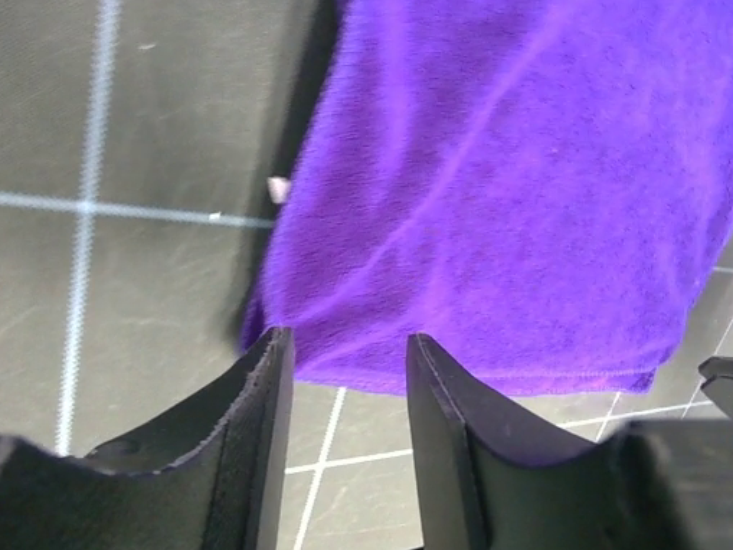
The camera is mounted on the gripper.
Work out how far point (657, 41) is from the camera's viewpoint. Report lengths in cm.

24.1

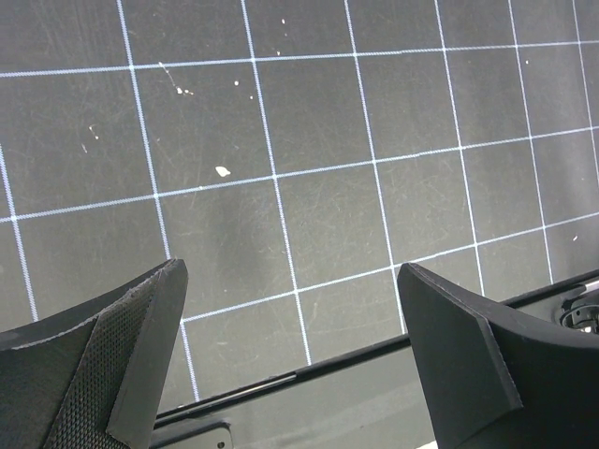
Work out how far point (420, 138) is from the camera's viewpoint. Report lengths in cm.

38.6

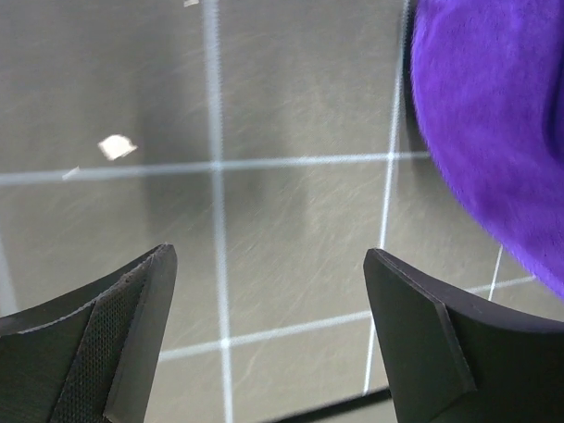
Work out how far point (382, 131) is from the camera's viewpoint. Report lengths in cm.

21.3

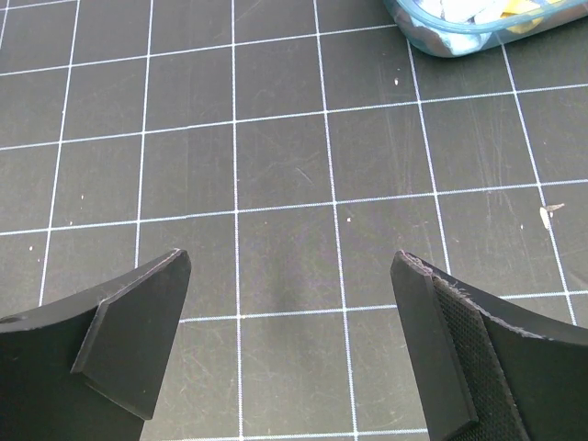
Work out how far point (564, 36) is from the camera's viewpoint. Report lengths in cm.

40.3

